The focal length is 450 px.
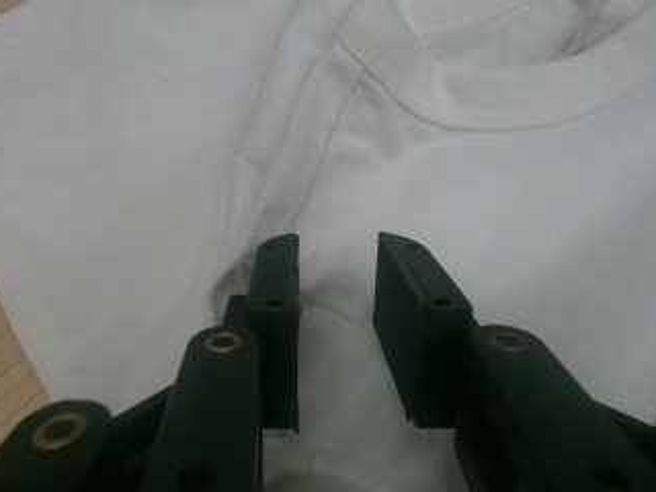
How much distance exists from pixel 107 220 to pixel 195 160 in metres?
0.033

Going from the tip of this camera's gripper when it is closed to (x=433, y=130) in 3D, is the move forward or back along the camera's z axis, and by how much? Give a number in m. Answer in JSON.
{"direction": "forward", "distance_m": 0.031}

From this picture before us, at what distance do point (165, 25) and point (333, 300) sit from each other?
139 millimetres

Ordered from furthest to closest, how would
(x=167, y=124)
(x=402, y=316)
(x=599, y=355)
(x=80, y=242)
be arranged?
(x=167, y=124) > (x=80, y=242) > (x=599, y=355) > (x=402, y=316)

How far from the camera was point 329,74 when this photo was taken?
0.157 meters

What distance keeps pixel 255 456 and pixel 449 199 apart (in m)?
0.094

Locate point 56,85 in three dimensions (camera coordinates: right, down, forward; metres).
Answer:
(-0.099, -0.059, 0.153)

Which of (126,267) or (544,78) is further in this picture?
(544,78)

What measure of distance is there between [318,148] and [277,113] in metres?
0.023

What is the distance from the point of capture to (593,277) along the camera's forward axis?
0.363ft

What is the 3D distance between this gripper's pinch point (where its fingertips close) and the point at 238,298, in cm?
3.3

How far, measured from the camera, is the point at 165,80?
0.157 metres

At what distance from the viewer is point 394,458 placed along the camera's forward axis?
0.289ft

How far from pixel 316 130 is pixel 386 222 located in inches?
1.59

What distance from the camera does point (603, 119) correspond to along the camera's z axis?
154 mm

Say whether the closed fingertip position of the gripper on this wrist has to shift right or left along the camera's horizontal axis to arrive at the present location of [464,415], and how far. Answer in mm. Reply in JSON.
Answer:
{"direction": "right", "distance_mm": 21}

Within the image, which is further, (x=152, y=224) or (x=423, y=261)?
(x=152, y=224)

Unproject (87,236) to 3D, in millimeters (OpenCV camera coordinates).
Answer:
(-70, -3, 124)

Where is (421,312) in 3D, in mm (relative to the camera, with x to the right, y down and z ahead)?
(15, 11, 74)

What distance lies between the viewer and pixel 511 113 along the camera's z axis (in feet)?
0.499

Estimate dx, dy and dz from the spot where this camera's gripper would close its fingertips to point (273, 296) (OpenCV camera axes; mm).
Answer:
(-9, 1, -39)

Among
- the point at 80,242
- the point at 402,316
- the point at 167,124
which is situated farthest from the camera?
the point at 167,124

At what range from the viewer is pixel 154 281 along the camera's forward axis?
0.119m

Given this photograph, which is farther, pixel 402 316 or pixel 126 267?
pixel 126 267

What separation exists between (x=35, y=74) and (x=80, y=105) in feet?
0.086

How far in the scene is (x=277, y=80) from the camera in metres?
0.155

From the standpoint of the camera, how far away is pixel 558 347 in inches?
4.00
